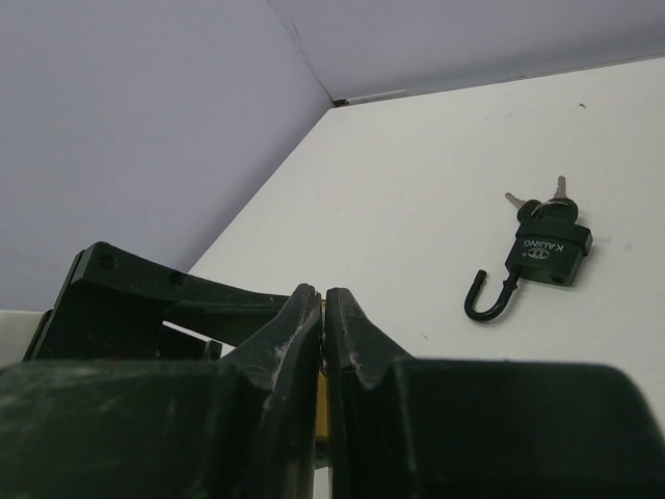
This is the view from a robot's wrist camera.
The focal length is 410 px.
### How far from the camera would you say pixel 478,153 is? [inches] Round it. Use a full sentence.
The distance from the camera to pixel 478,153 is 20 in.

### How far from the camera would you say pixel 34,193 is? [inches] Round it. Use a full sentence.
The distance from the camera to pixel 34,193 is 24 in.

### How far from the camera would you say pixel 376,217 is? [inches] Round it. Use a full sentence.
The distance from the camera to pixel 376,217 is 21 in.

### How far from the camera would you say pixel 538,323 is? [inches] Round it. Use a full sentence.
The distance from the camera to pixel 538,323 is 13 in.

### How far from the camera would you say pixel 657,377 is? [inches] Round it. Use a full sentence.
The distance from the camera to pixel 657,377 is 10 in.

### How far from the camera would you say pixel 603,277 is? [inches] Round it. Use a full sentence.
The distance from the camera to pixel 603,277 is 13 in.

